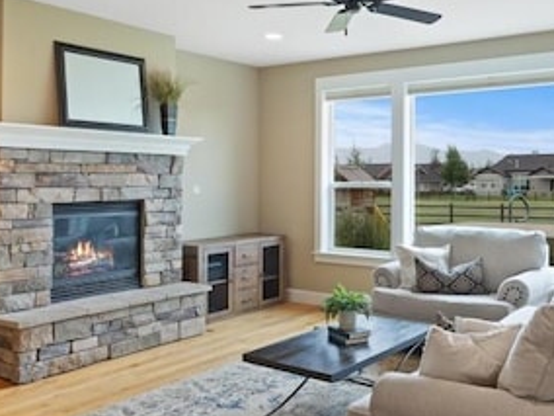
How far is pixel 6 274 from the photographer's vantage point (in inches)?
182

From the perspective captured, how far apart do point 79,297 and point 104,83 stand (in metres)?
1.72

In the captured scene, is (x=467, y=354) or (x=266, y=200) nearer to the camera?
(x=467, y=354)

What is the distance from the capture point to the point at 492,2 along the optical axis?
4.29 meters

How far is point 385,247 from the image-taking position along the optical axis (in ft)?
20.9

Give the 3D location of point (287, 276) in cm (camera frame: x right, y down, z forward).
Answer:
(15, 75, 696)

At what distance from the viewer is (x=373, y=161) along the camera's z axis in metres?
6.44

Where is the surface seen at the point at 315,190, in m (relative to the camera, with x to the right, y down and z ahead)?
(0.44, -0.20, 6.73)

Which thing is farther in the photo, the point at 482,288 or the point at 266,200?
the point at 266,200

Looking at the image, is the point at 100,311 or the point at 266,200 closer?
the point at 100,311

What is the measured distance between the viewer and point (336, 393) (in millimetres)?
3998

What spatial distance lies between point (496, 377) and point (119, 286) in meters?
3.84

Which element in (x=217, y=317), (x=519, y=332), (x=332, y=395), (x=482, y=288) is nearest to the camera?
(x=519, y=332)

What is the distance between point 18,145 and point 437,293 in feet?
10.7

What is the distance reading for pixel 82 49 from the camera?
5.06 m

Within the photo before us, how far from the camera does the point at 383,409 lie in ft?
7.30

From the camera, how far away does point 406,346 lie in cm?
353

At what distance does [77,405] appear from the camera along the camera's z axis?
397 centimetres

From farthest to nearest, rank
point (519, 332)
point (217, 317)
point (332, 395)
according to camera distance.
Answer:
1. point (217, 317)
2. point (332, 395)
3. point (519, 332)

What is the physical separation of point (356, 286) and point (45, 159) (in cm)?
322

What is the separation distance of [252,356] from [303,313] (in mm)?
2994

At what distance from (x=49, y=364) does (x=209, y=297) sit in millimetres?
1852

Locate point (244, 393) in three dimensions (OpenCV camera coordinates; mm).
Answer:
(-180, 1160, 4029)
